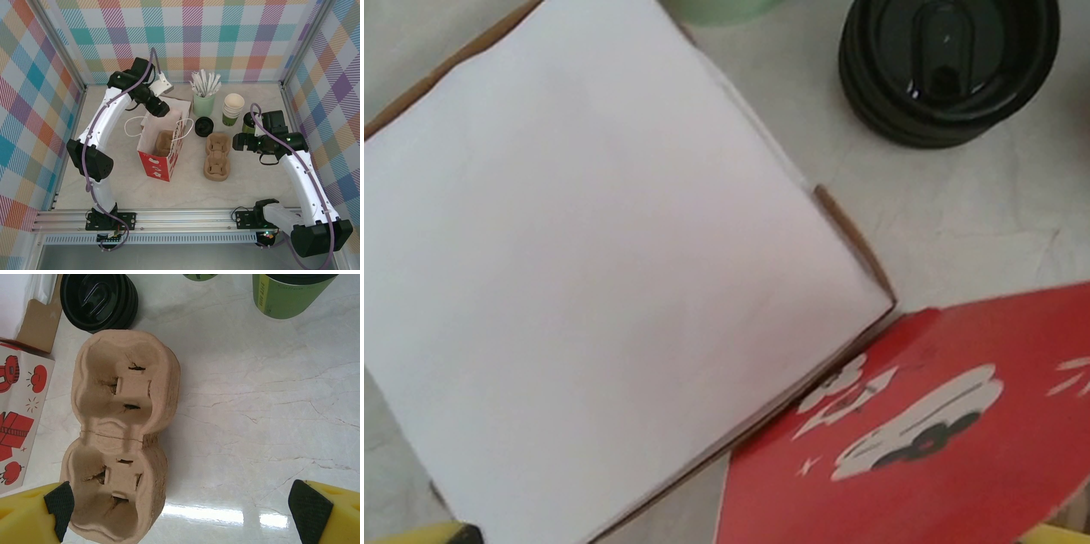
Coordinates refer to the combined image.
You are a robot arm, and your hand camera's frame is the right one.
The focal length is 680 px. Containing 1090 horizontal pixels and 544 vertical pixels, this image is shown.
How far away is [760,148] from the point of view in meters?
0.29

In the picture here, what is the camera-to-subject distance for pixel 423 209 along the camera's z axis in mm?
294

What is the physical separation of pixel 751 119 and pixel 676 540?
0.674 ft

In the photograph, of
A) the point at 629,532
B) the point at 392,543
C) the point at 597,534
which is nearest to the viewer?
the point at 392,543

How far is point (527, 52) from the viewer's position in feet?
0.98

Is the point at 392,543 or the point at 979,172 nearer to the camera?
the point at 392,543

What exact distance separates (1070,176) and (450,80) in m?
0.30

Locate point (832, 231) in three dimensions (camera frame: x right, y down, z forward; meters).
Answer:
(0.045, -0.017, 0.287)

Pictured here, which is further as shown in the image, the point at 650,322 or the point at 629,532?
the point at 629,532

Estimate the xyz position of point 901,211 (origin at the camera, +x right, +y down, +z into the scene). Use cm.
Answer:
(8.9, -3.1, 34.5)

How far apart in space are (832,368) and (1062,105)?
188 millimetres

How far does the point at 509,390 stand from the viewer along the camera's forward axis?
0.28 meters

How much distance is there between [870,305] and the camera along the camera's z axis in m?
0.28

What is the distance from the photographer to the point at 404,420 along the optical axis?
11.19 inches

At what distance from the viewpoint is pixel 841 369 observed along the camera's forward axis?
0.932ft

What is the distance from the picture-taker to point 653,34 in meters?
0.30

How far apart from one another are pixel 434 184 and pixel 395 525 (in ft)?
0.58
